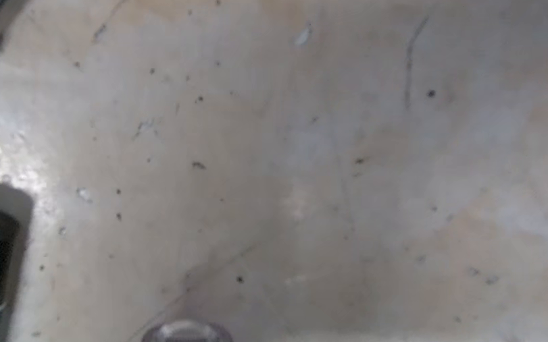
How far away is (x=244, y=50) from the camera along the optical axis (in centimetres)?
8.2

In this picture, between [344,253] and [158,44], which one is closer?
[158,44]

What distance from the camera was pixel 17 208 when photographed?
0.081 m

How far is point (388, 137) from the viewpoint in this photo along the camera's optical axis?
9.6 centimetres

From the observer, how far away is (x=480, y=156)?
4.03 inches

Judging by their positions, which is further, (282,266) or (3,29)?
(282,266)

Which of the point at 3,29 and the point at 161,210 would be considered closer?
the point at 3,29

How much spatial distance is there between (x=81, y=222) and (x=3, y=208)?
16 mm

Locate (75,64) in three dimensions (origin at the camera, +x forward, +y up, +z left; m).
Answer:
(0.075, 0.018, 0.035)

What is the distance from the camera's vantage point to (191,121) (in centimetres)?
8.4

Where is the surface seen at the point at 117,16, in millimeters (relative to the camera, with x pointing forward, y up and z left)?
(74, 25, 27)

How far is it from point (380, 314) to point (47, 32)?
0.090 metres

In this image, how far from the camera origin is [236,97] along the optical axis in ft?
0.279

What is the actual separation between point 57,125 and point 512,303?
107 millimetres

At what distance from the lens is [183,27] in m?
0.078

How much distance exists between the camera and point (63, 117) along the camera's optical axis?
7.7cm

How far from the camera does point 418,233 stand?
106 mm

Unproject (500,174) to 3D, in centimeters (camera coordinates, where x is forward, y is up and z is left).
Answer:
(10.5, -0.1, -4.4)

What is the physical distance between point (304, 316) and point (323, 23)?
59mm

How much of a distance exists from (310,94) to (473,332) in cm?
6.9
